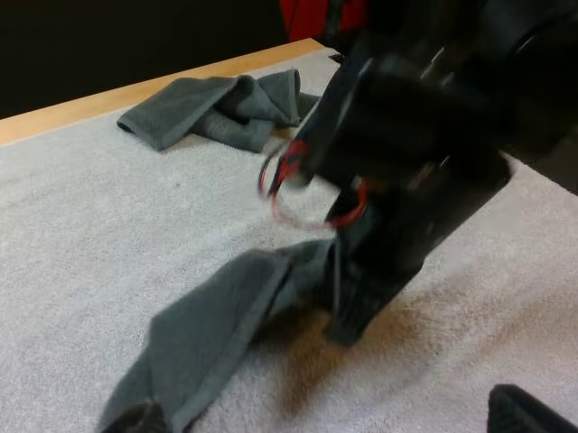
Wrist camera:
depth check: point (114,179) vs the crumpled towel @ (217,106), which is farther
The crumpled towel @ (217,106)
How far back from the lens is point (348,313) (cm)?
34.1 cm
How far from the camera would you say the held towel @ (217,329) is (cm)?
44.6 cm
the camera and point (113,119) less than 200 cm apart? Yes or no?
Yes
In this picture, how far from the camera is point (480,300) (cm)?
52.4 cm
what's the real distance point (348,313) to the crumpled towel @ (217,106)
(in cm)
40.8 cm
